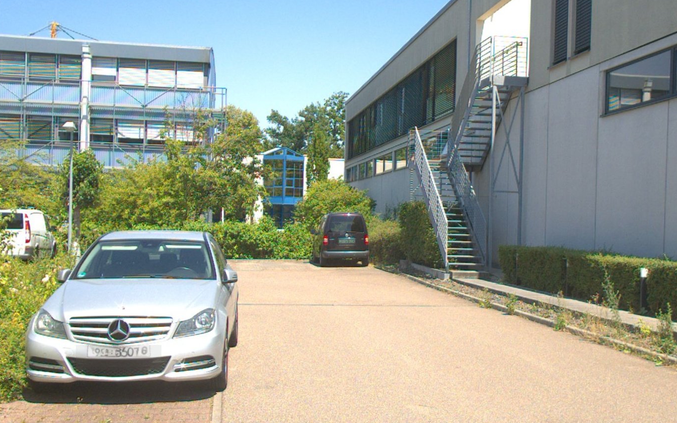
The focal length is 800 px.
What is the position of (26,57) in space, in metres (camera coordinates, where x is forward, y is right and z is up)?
(41.89, -16.04, 7.57)

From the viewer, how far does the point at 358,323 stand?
12.9 metres

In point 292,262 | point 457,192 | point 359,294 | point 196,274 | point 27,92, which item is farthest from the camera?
point 27,92

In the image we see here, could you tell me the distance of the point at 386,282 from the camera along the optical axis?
22.3m

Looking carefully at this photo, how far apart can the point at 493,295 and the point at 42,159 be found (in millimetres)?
31571

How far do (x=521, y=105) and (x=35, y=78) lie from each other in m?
34.5

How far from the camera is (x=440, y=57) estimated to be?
32433 mm

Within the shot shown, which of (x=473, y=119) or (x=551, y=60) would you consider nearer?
(x=551, y=60)

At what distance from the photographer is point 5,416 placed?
6.67m

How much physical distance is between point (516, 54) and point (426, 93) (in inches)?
318

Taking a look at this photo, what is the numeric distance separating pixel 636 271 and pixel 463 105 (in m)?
11.8

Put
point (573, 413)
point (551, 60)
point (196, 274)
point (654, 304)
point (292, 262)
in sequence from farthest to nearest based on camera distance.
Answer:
point (292, 262), point (551, 60), point (654, 304), point (196, 274), point (573, 413)

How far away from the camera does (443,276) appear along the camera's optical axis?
21.5 meters

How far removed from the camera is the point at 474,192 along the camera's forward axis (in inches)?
1055

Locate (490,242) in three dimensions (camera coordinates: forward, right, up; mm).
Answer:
(21658, 4140, -785)

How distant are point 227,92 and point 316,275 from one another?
2055 centimetres

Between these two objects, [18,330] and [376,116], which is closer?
[18,330]

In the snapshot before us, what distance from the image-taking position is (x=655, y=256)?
1430 cm

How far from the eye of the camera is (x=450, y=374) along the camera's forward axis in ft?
28.1

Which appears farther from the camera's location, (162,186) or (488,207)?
(162,186)

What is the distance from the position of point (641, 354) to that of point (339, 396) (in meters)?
4.84

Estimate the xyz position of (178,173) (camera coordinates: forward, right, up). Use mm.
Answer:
(33436, -6613, 1495)

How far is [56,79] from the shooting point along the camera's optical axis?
42278mm
